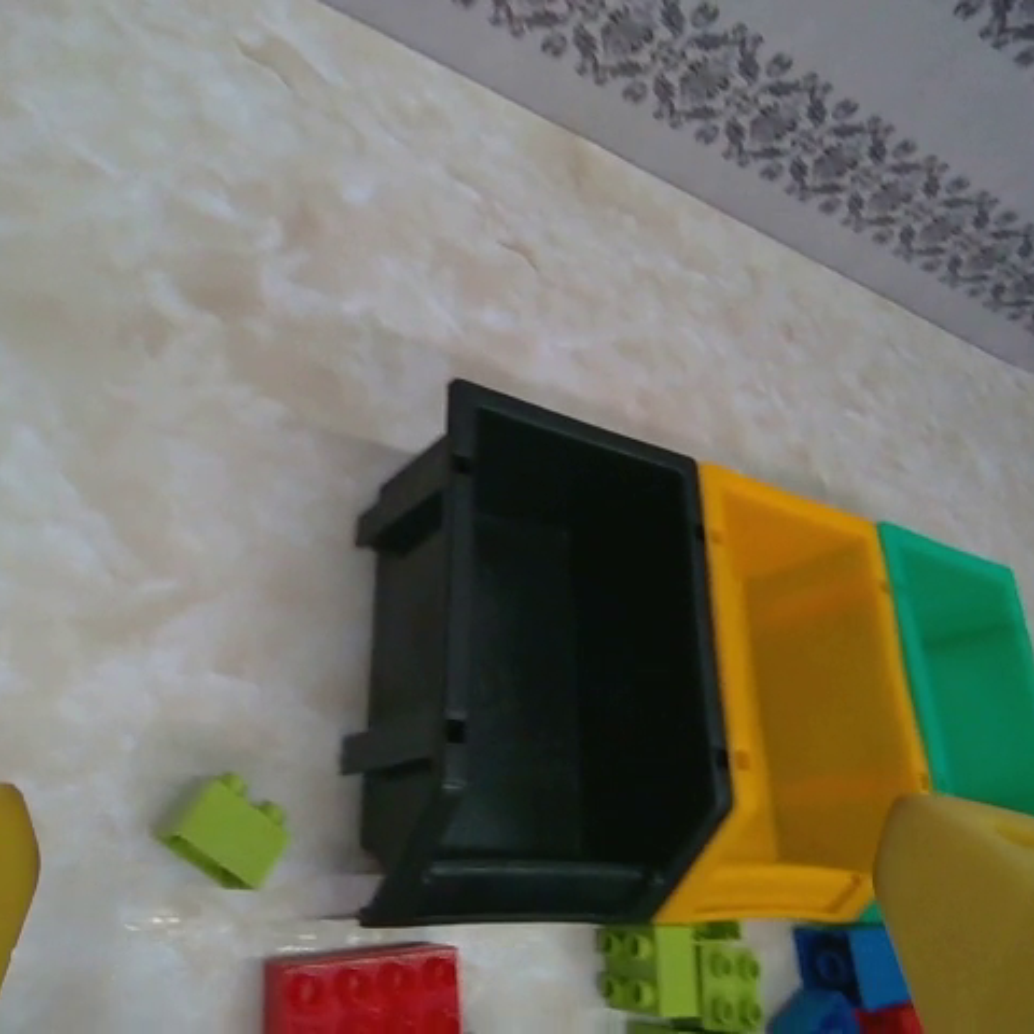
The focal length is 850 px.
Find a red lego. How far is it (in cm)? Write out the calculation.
Pixel: (399, 989)
Edge pixels: (266, 988), (457, 988)
Size in pixels = 457 − 266 = 191 px
Physical size ≈ 6.5 cm
Distance = focal length × physical size ÷ size in pixels = 850 × 6.5 ÷ 191 = 28.9 cm
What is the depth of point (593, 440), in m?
0.33
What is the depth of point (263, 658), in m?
0.31
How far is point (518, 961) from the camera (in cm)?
32.4
